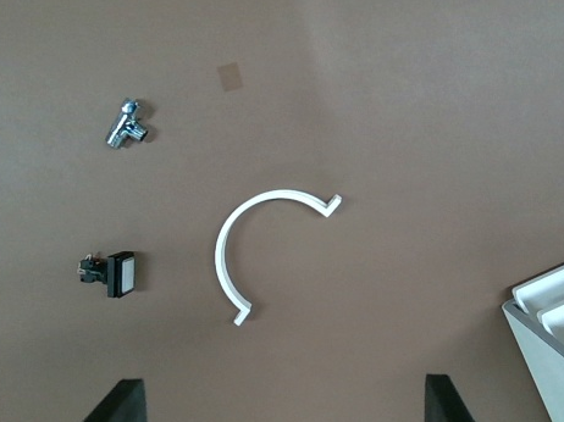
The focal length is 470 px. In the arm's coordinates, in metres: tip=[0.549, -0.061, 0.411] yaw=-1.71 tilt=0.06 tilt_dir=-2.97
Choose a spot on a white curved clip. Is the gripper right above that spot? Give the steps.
White curved clip: pixel (287, 195)
Where the gripper would land: (303, 209)
Gap right in the image ≈ -0.018 m
Gap up in the image ≈ 0.019 m
Image right, in the arm's axes = (cos(yaw), sin(yaw)) = (cos(-1.71), sin(-1.71)) = (-0.139, -0.990)
Image up, in the arm's axes = (-sin(yaw), cos(yaw)) = (0.990, -0.139)
Move = gap right × image right + gap up × image up = -0.018 × (-0.139, -0.990) + 0.019 × (0.990, -0.139) = (0.021, 0.015) m
New position = tip + move = (0.549, -0.061) + (0.021, 0.015) = (0.570, -0.046) m
Distance to move = √(0.021² + 0.015²) = 0.026 m
Lined up (within 0.02 m)? 0.026 ≥ 0.02, so no
